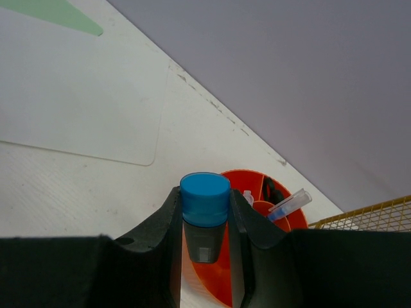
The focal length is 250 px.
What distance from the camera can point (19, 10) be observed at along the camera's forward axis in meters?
0.395

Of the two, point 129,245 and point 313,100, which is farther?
point 313,100

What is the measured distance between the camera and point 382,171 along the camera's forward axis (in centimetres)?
34.5

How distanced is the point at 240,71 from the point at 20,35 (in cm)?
33.9

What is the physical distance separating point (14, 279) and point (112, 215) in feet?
1.019

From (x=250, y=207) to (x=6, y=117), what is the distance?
0.361 metres

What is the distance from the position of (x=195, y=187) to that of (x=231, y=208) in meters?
0.028

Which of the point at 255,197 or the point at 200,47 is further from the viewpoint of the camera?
the point at 200,47

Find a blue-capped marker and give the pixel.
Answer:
(206,199)

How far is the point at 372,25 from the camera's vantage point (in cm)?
24.9

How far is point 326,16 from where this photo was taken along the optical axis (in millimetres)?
267

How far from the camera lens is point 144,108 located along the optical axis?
0.397m

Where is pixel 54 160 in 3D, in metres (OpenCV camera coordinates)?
(-0.199, 0.006, 0.323)

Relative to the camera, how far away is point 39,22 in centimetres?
39.8

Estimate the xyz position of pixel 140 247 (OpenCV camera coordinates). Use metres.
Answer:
(-0.018, 0.024, 0.066)

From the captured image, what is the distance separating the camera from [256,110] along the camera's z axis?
41.6 centimetres

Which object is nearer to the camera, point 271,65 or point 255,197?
point 255,197

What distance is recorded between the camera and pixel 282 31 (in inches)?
12.05
